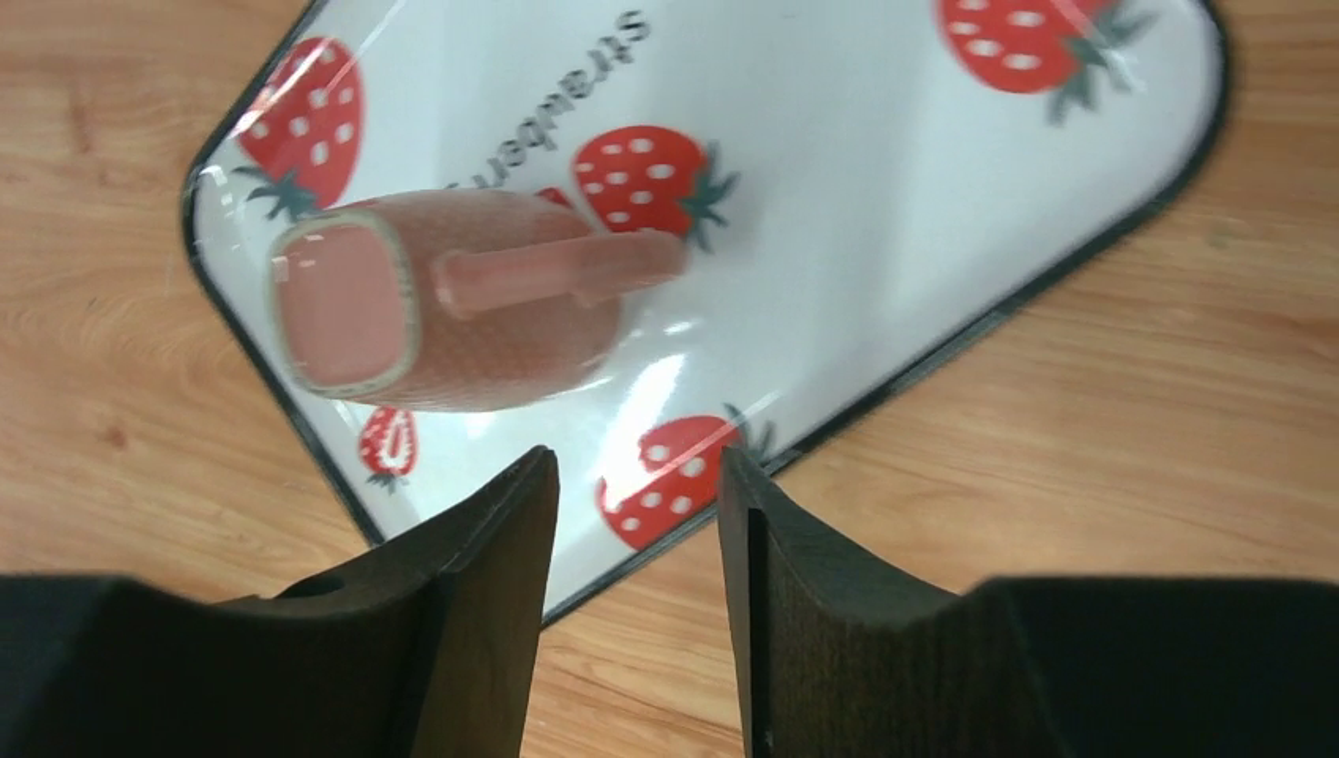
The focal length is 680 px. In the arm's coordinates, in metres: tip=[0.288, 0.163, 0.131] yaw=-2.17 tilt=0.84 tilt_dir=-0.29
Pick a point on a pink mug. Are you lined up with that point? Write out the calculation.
Pink mug: at (449, 288)
Spot straight below the gripper: (744, 406)
Offset right in the picture ≈ -0.058 m
Offset up in the picture ≈ 0.040 m
Picture right, in the arm's axes = (cos(yaw), sin(yaw)) = (cos(-2.17), sin(-2.17)) = (-0.564, -0.826)
Picture up, in the arm's axes = (-sin(yaw), cos(yaw)) = (0.826, -0.564)
Move = offset right × picture right + offset up × picture up = -0.058 × (-0.564, -0.826) + 0.040 × (0.826, -0.564) = (0.066, 0.025) m
Goal = tip + move = (0.288, 0.163) + (0.066, 0.025) = (0.354, 0.188) m
Distance to move = √(0.066² + 0.025²) = 0.071 m
Lined up (within 0.02 m)? 0.071 ≥ 0.02, so no
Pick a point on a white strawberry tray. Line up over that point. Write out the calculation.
White strawberry tray: at (946, 141)
Spot straight below the gripper: (744, 406)
Offset right in the picture ≈ 0.067 m
Offset up in the picture ≈ 0.091 m
Picture right, in the arm's axes = (cos(yaw), sin(yaw)) = (cos(-2.17), sin(-2.17)) = (-0.564, -0.826)
Picture up, in the arm's axes = (-sin(yaw), cos(yaw)) = (0.826, -0.564)
Move = offset right × picture right + offset up × picture up = 0.067 × (-0.564, -0.826) + 0.091 × (0.826, -0.564) = (0.037, -0.107) m
Goal = tip + move = (0.288, 0.163) + (0.037, -0.107) = (0.325, 0.056) m
Distance to move = √(0.037² + (-0.107)²) = 0.113 m
Lined up before moving (within 0.02 m)? 0.113 ≥ 0.02, so no
